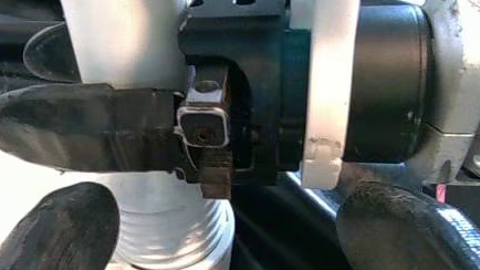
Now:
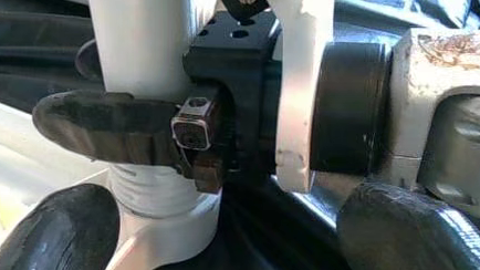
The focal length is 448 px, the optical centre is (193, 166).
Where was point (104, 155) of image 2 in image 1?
[81, 164]
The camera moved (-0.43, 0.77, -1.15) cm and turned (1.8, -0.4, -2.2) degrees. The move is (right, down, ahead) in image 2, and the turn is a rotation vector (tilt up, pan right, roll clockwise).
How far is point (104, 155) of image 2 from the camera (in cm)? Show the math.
Same point in image 1: (81, 164)
Lens distortion: small
Corrected for the turn = (81, 164) rotated by (-1.8, 0.4, 2.2) degrees = (84, 174)
Disparity in x = 84 − 104 = -20 px
Pixels from centre = 84 − 193 = -109 px
Depth = (focal length × move right − pixels from centre × move ahead) ÷ disparity = (448 × (-0.43) − (-109) × (-1.15)) ÷ (-20) = (-192.64 − 125.35) ÷ (-20) = -317.99 ÷ (-20) = 15.9 cm
